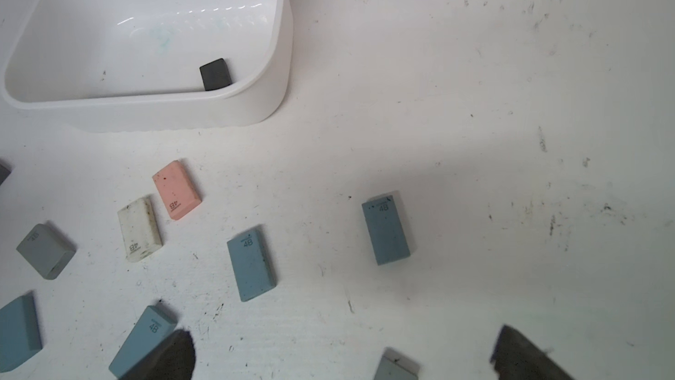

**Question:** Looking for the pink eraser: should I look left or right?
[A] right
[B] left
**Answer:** B

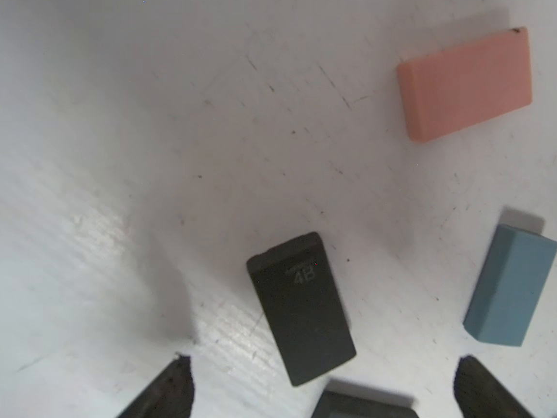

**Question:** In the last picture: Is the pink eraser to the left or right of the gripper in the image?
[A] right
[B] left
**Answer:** A

